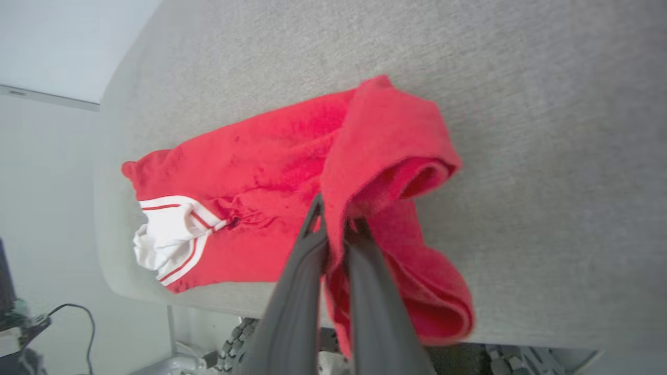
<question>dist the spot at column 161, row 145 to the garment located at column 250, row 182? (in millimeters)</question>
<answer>About 189 mm.</answer>
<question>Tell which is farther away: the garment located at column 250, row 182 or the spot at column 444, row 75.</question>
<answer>The garment located at column 250, row 182.</answer>
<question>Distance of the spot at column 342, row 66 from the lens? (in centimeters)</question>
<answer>About 18.4 cm.</answer>
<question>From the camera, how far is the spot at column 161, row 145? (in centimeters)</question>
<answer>About 33.4 cm.</answer>
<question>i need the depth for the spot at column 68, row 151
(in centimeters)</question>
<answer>About 87.9 cm.</answer>
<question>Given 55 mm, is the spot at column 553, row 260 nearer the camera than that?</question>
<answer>No.</answer>
